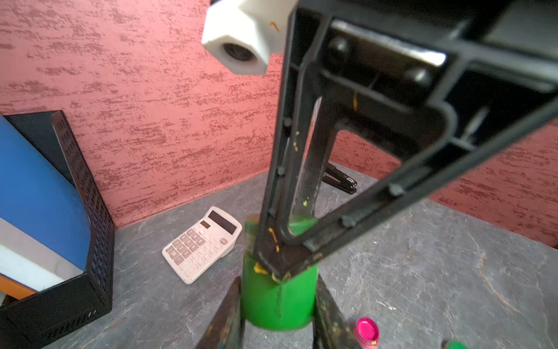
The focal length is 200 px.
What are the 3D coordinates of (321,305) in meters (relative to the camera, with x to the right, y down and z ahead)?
(0.017, 0.046, 0.073)

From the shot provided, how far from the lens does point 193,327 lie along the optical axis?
0.305 metres

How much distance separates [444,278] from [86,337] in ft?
1.994

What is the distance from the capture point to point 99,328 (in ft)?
1.006

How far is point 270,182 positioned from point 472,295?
476mm

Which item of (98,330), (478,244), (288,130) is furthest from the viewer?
(478,244)

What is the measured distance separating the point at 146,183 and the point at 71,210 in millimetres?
170

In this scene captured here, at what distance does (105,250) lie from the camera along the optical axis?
0.393 metres

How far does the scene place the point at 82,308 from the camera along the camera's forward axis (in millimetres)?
300

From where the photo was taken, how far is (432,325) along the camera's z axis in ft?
0.980

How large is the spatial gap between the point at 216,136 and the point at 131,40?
283mm

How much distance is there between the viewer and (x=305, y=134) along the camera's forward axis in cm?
6.1

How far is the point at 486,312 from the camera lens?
314 millimetres

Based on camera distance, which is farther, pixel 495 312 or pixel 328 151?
pixel 495 312

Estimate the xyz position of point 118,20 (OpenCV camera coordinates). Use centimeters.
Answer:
(-33.1, -29.9, 40.9)

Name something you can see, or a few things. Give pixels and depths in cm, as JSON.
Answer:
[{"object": "green paint jar", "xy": [278, 308], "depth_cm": 6.8}]

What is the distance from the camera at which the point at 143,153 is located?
51.5cm
